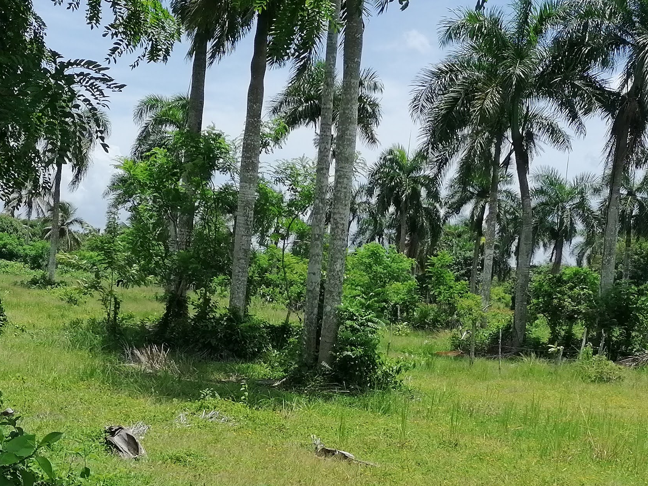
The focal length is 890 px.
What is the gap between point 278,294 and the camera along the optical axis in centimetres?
2667

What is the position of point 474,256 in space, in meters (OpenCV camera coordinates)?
(8.24, 0.80, 48.39)

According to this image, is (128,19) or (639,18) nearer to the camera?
(128,19)

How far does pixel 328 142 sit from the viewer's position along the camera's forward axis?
1788cm

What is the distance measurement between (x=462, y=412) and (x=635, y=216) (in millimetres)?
41559

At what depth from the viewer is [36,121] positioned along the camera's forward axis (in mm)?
4641

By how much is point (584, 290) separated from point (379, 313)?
6399 millimetres

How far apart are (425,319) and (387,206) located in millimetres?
15559

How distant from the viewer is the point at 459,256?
55.2 metres

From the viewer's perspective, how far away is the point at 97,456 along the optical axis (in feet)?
29.0

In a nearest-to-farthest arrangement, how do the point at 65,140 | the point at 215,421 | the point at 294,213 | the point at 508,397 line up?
the point at 65,140 → the point at 215,421 → the point at 508,397 → the point at 294,213

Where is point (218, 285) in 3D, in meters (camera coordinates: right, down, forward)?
(-2.43, 1.02, 20.85)

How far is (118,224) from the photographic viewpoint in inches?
866

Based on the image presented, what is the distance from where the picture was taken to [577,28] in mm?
24900

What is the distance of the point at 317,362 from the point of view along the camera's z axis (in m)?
15.9

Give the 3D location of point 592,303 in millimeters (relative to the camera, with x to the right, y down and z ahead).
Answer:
(8043, 1834, 26171)

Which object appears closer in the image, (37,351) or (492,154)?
(37,351)

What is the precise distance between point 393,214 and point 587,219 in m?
14.6

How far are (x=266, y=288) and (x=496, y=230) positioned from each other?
2103 cm

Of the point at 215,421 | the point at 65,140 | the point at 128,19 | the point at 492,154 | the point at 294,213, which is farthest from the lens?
the point at 492,154

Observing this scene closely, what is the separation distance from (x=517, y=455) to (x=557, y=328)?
56.7 ft

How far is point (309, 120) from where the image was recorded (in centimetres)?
3340

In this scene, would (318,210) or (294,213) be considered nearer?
(318,210)
